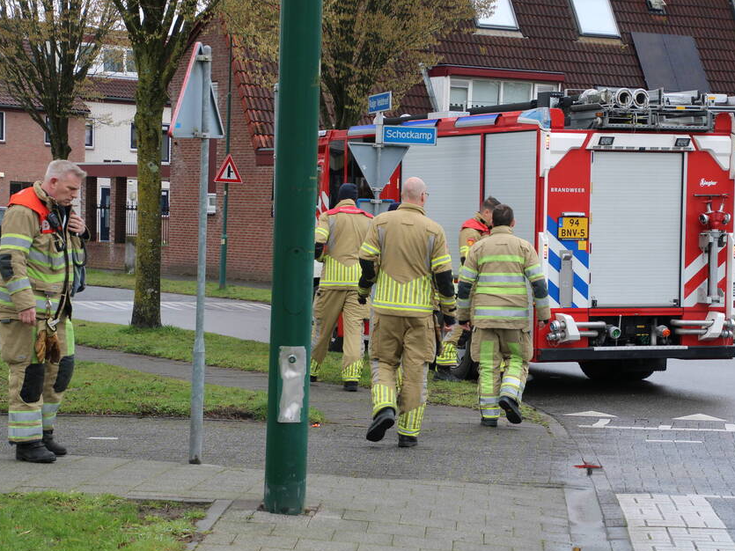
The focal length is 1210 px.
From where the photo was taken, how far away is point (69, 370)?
7781 millimetres

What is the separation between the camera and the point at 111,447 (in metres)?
8.19

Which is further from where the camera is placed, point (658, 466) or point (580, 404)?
point (580, 404)

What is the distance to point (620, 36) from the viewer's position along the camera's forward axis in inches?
1226

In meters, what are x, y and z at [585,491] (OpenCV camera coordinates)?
(1.32, 1.31, 7.33)

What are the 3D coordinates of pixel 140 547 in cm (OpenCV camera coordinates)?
(-99, 119, 531)

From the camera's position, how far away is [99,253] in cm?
3646

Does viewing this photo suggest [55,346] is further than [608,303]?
No

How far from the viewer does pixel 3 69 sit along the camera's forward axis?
25649mm

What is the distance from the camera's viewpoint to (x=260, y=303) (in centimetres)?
2406

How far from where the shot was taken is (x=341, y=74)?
21682mm

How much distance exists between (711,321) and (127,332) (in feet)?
24.3

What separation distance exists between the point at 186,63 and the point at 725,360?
74.2 ft

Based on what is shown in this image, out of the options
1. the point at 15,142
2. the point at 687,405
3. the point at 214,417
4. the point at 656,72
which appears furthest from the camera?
the point at 15,142

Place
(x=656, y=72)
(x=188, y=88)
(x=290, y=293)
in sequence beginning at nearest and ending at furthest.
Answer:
(x=290, y=293)
(x=188, y=88)
(x=656, y=72)

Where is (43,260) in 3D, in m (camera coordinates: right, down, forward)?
(-2.00, -0.10, 7.52)

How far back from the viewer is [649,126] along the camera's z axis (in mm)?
11927

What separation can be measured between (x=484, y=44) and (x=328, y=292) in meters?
19.0

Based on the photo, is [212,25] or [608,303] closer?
[608,303]

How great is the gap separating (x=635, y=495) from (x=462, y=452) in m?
1.50

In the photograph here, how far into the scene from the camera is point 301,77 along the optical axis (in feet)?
20.2

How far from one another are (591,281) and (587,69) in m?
19.5

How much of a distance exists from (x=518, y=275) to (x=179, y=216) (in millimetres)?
26170
